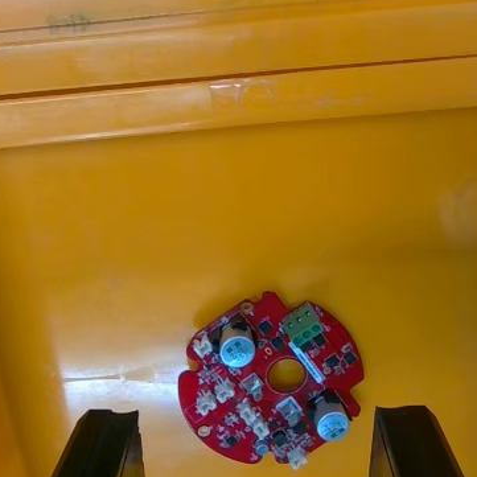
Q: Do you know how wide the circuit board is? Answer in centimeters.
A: Approximately 9.0cm.
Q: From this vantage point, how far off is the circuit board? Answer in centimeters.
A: Approximately 25.6cm.
